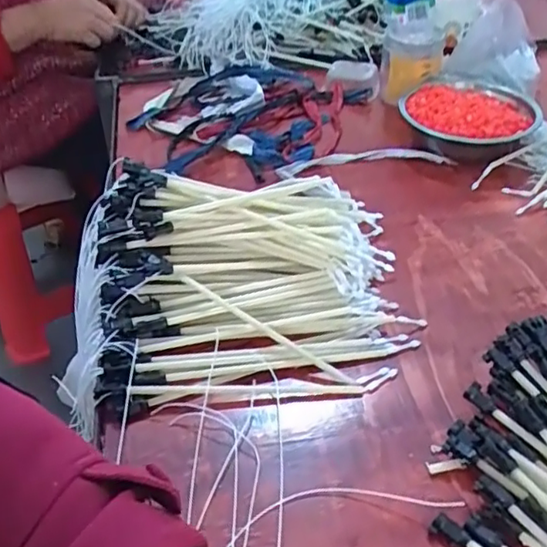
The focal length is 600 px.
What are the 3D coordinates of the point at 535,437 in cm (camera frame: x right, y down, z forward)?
(17.3, 10.8, 39.5)

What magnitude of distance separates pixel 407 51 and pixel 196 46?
13.27 inches

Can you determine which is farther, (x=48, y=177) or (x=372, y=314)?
(x=48, y=177)

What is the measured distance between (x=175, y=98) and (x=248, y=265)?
1.370 feet

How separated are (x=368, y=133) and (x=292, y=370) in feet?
1.46

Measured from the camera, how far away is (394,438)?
0.43m

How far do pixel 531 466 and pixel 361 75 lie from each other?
62.9 centimetres

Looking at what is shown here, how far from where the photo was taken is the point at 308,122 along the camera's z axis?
78.0 cm

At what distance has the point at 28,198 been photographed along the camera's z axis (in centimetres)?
119.4

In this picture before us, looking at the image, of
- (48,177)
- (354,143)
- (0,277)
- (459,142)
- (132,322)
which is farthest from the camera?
(0,277)

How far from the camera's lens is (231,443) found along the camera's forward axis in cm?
42.3

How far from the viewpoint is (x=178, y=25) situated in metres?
1.02

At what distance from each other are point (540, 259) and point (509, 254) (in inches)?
1.14

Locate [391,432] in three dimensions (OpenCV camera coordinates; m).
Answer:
(0.086, 0.116, 0.435)

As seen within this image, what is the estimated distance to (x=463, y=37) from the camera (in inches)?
33.84

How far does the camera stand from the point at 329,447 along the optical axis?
1.395 feet

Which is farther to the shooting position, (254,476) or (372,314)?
(372,314)

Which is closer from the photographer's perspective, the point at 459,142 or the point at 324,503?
the point at 324,503

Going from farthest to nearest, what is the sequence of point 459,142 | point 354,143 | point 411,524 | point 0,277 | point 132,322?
point 0,277, point 354,143, point 459,142, point 132,322, point 411,524

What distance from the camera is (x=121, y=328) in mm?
476

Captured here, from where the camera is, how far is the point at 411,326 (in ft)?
1.66

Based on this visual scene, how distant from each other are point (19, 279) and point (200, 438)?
1049mm

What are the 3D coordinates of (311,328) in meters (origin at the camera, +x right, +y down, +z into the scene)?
(0.031, 0.045, 0.495)
